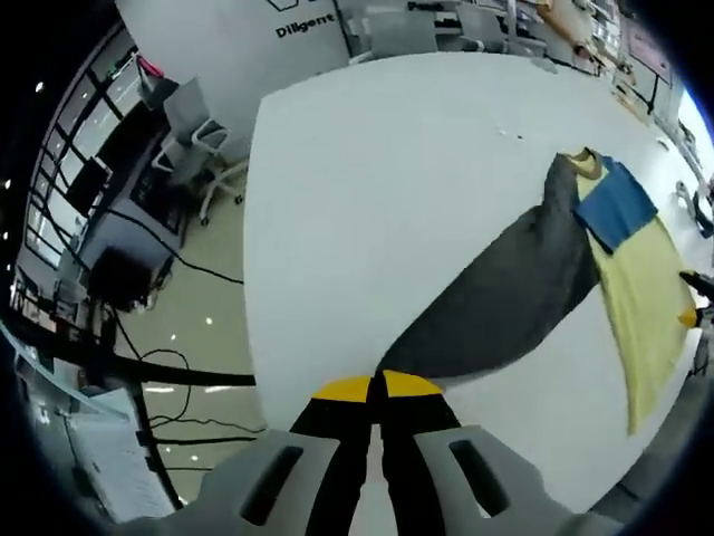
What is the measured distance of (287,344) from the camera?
0.233m

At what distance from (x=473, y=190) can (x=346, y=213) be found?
6.55 inches

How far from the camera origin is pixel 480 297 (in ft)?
0.664

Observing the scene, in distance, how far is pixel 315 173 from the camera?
0.336m

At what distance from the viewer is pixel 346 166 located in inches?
12.90

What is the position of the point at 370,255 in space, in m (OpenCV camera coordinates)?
(0.009, -0.014, 0.257)

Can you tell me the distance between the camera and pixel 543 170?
0.260 m

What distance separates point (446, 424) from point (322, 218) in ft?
0.884

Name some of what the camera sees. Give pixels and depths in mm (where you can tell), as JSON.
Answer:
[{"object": "white bench", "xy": [368, 190], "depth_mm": 298}, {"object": "grey sleeve", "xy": [502, 302], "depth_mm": 189}, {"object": "collar", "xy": [585, 160]}]

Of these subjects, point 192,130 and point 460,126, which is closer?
point 460,126

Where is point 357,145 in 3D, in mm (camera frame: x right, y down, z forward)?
(-8, -197, 347)

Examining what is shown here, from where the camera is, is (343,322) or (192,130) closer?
(343,322)

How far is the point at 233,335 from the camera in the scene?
3.616 feet

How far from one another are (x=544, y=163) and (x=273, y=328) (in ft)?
1.487

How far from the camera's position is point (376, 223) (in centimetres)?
27.3

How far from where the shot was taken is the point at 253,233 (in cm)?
30.9

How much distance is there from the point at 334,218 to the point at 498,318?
218 millimetres

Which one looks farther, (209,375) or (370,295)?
(209,375)
